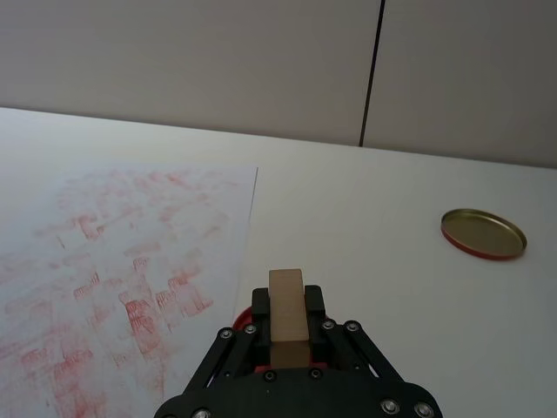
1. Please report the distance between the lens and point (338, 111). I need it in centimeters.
Depth: 41.1 cm.
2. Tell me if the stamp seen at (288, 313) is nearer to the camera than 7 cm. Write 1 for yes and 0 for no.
0
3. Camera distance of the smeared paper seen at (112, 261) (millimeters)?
Maybe 258 mm.
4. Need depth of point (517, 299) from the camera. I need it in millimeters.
Somewhere near 233 mm.
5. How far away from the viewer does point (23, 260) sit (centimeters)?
Estimated at 25.7 cm.
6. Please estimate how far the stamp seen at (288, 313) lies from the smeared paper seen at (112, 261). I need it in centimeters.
They're about 16.4 cm apart.
